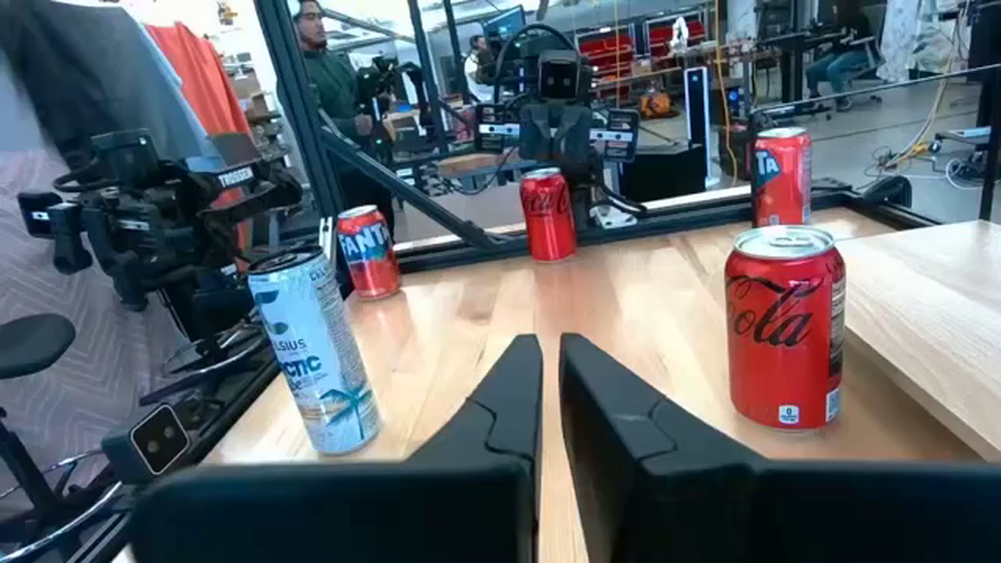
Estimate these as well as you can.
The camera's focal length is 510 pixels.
Sharing only one half of the picture, left or right, which half would mostly show the silver lid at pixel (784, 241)?
(A) left
(B) right
=> (B)
To retreat from the silver lid, should a gripper at the image's centre head right or left in the picture?
(A) left
(B) right
=> (A)
